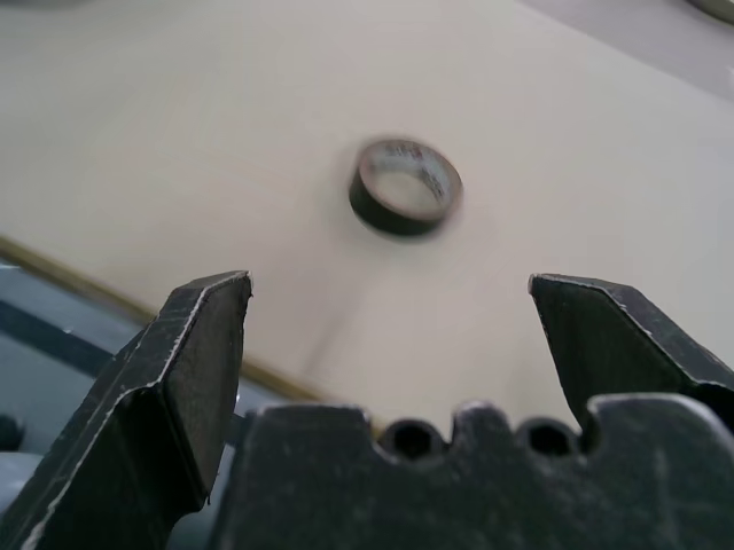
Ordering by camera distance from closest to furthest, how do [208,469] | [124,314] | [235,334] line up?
[208,469] → [235,334] → [124,314]

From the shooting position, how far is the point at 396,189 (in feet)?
0.74

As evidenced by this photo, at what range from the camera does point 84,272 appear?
0.17m

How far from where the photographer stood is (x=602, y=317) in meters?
0.07

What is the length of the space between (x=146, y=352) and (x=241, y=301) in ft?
0.12

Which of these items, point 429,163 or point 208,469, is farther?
point 429,163

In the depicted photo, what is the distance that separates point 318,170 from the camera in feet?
0.73

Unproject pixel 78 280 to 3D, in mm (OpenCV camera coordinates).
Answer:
(-104, 2, 163)

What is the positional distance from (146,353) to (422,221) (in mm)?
160

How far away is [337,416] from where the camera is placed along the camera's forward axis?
0.182 ft

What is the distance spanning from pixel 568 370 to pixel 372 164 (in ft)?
0.53

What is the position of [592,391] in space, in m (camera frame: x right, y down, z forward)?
(0.040, 0.021, 0.079)

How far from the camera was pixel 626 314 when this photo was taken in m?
0.07

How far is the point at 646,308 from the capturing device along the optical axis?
0.07m

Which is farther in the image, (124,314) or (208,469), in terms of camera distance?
(124,314)

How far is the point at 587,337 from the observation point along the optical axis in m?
0.08

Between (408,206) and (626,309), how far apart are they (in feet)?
0.51
